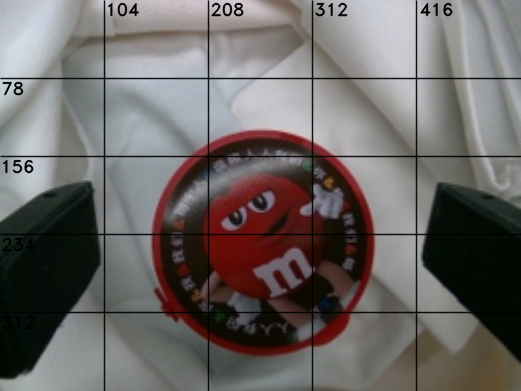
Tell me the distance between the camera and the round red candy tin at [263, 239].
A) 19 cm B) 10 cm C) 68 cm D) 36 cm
B
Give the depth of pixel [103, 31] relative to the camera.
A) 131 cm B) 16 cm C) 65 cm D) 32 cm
B
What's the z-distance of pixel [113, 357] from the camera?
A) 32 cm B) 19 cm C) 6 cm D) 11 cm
D
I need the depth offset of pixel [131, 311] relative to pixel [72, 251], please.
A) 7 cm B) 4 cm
A
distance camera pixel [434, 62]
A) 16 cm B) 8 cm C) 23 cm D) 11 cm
A
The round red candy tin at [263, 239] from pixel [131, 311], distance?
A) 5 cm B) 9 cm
B
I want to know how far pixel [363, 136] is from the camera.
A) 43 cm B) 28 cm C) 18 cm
C
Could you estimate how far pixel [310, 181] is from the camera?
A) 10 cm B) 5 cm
A
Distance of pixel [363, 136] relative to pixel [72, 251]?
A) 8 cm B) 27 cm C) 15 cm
C
